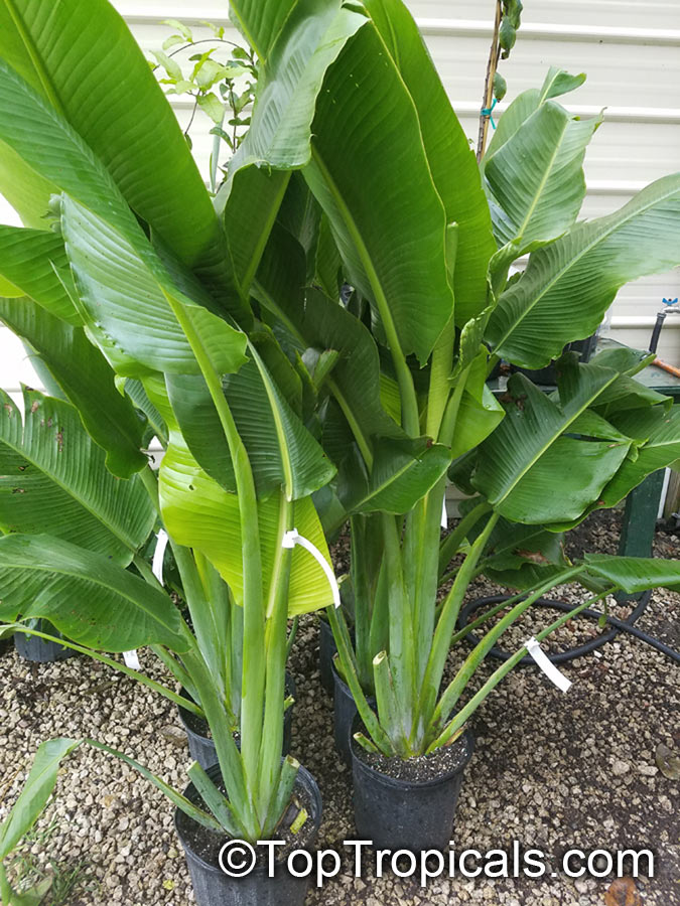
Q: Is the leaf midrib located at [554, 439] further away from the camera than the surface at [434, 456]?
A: Yes
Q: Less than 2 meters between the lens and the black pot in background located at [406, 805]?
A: Yes
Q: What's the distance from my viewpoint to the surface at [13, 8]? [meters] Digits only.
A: 0.938
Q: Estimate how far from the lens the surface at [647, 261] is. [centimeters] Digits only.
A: 142.3
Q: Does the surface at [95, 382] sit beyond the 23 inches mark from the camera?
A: Yes
